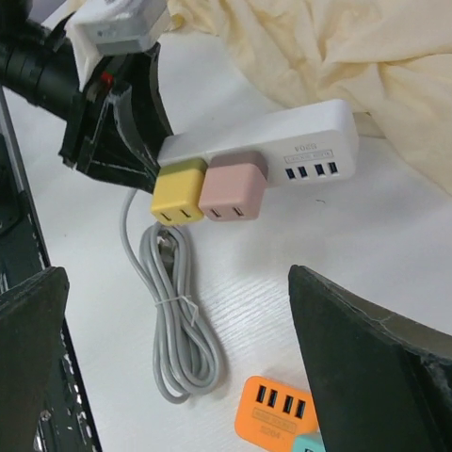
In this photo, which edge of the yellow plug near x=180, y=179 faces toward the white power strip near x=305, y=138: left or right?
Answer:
right
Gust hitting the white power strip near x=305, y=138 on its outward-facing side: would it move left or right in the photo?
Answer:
left
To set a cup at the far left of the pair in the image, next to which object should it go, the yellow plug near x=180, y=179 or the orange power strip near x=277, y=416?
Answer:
the yellow plug
